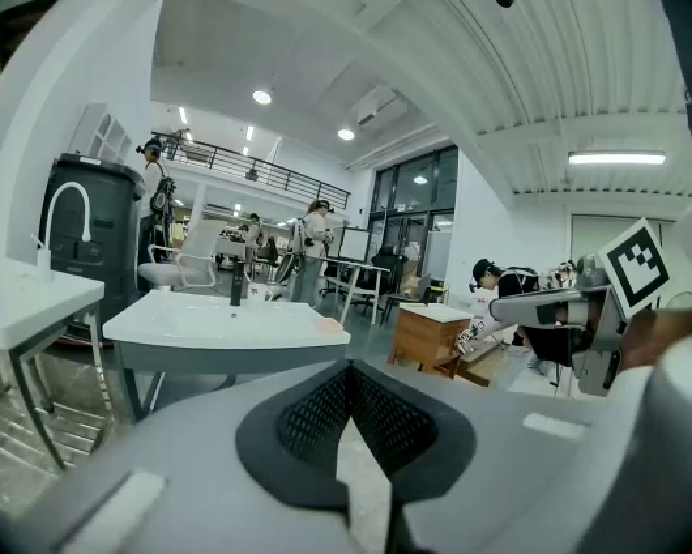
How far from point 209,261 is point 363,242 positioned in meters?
1.743

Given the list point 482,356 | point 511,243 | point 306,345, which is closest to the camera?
point 306,345

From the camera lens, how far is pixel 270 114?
456.6 cm

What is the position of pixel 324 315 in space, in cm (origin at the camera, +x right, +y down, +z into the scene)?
(-27.2, 48.9, 246.0)

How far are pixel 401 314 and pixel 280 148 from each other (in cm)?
646.5

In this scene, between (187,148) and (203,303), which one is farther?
(187,148)

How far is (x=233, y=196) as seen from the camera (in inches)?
194.60

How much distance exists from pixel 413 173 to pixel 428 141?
1062mm

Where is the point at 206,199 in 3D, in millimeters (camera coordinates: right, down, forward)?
(-3925, -2167, 4644)

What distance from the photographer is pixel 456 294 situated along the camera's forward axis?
3.641m

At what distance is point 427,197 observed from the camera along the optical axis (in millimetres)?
4826

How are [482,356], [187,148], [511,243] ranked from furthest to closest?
1. [187,148]
2. [511,243]
3. [482,356]

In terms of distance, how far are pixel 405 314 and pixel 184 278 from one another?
1586 mm

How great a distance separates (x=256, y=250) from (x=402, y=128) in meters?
5.118

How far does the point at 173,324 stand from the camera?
17.03 inches

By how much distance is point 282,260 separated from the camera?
2.424 metres

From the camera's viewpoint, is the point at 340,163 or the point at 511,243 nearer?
the point at 511,243

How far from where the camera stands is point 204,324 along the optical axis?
505mm

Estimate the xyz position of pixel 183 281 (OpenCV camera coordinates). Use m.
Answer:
(-1.073, 0.038, 1.088)

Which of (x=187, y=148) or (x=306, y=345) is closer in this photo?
(x=306, y=345)

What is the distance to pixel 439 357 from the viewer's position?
4.109ft

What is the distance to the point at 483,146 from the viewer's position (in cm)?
188.8

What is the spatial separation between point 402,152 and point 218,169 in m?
5.412
